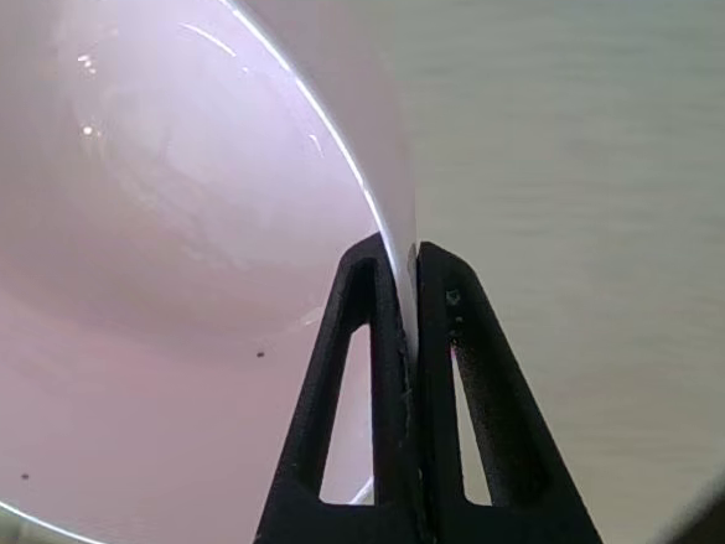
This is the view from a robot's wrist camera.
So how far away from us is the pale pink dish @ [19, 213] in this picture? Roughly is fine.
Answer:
about 19 centimeters
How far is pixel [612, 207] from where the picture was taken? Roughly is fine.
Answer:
about 29 centimeters
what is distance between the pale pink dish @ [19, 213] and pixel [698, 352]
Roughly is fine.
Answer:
about 26 centimeters
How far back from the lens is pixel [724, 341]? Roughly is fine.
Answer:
about 32 centimeters
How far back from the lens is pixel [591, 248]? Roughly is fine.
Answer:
about 29 centimeters
